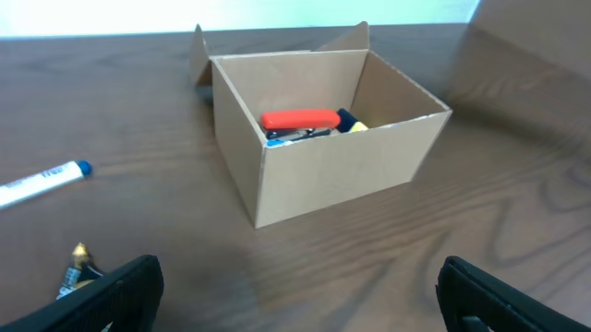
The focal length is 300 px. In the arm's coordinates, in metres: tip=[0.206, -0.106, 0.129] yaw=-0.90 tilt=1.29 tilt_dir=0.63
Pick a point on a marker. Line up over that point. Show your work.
Marker: at (38, 183)
Spot straight below the gripper: below the image
Gap right in the image ≈ -0.208 m
Gap up in the image ≈ 0.131 m
Image right, in the arm's axes = (cos(yaw), sin(yaw)) = (cos(-0.90), sin(-0.90)) = (0.622, -0.783)
Image up, in the arm's axes = (-sin(yaw), cos(yaw)) = (0.783, 0.622)
Move = gap right × image right + gap up × image up = -0.208 × (0.622, -0.783) + 0.131 × (0.783, 0.622) = (-0.027, 0.244) m
New position = tip + move = (0.206, -0.106) + (-0.027, 0.244) = (0.179, 0.138) m
Length of the move = √((-0.027)² + 0.244²) = 0.245 m
Already lined up (within 0.02 m)? 0.245 ≥ 0.02, so no
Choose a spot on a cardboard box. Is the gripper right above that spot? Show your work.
Cardboard box: at (296, 178)
Spot straight below the gripper: below the image
Gap right in the image ≈ 0.012 m
Gap up in the image ≈ 0.125 m
Image right, in the arm's axes = (cos(yaw), sin(yaw)) = (cos(-0.90), sin(-0.90)) = (0.622, -0.783)
Image up, in the arm's axes = (-sin(yaw), cos(yaw)) = (0.783, 0.622)
Move = gap right × image right + gap up × image up = 0.012 × (0.622, -0.783) + 0.125 × (0.783, 0.622) = (0.105, 0.068) m
New position = tip + move = (0.206, -0.106) + (0.105, 0.068) = (0.311, -0.038) m
Length of the move = √(0.105² + 0.068²) = 0.125 m
Lined up (within 0.02 m)? 0.125 ≥ 0.02, so no
